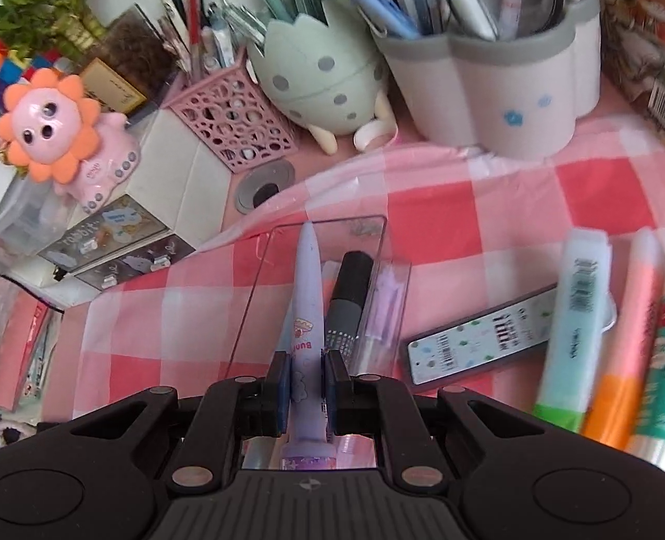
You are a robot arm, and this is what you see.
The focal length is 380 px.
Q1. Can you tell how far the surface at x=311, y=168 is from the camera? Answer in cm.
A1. About 30.3 cm from the camera.

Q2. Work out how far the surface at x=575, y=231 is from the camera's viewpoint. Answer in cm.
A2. Roughly 15.2 cm from the viewpoint.

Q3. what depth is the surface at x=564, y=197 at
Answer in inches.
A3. Somewhere near 7.8 in.

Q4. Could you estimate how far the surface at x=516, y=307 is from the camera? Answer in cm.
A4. It's about 17.4 cm away.

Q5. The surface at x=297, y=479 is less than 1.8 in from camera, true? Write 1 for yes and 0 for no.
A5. 0

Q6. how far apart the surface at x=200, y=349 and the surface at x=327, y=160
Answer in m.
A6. They're about 0.172 m apart.

